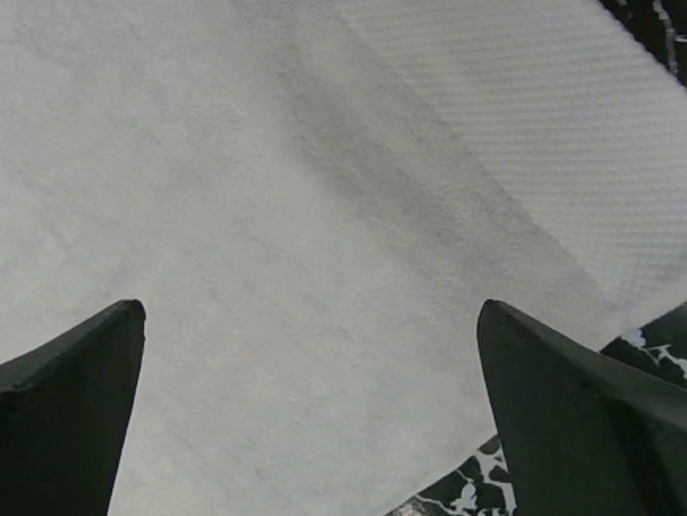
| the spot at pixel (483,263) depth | 28.8 centimeters |
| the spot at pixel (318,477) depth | 36.4 centimeters |
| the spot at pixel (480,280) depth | 29.1 centimeters |
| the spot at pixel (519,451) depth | 12.6 centimeters |
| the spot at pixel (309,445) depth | 35.8 centimeters |
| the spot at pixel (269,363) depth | 34.7 centimeters |
